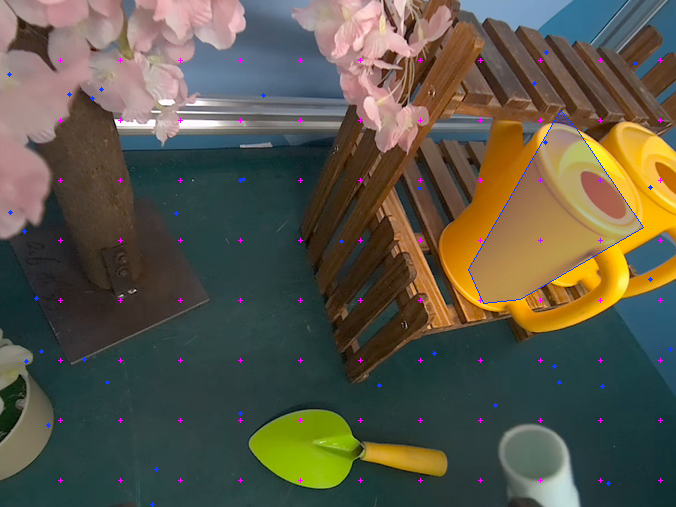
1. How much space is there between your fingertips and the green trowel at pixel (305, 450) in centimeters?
Approximately 27.7 cm.
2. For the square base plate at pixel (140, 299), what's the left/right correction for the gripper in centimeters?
Roughly 18.5 cm to the left.
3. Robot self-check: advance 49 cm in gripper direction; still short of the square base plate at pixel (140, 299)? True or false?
False
